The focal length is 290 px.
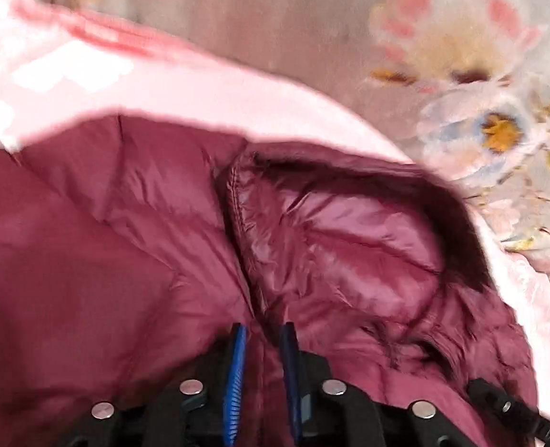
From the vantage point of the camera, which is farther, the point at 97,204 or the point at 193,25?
the point at 193,25

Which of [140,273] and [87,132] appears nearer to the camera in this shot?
[140,273]

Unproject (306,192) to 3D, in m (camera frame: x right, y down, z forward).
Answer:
(0.020, -0.020, 0.190)

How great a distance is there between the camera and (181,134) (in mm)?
171

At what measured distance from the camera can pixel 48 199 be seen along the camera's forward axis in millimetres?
113

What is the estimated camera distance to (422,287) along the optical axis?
209mm

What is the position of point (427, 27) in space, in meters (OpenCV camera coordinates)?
(0.158, -0.207, 0.222)

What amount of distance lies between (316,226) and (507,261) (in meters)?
0.567

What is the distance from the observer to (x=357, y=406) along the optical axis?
0.064m

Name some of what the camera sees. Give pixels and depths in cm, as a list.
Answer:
- maroon quilted puffer jacket (73, 279): 9.9 cm
- floral bedsheet (454, 41): 22.5 cm
- pink blanket (168, 88): 23.3 cm

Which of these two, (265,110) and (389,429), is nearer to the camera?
(389,429)

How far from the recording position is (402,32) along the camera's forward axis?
23.6 cm

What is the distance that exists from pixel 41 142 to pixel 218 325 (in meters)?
0.146

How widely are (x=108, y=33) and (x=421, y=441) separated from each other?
397 millimetres

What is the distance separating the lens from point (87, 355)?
0.087 m

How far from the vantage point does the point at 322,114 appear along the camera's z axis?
306 millimetres

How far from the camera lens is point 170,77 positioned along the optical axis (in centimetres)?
24.5

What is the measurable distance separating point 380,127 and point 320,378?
1.188 feet
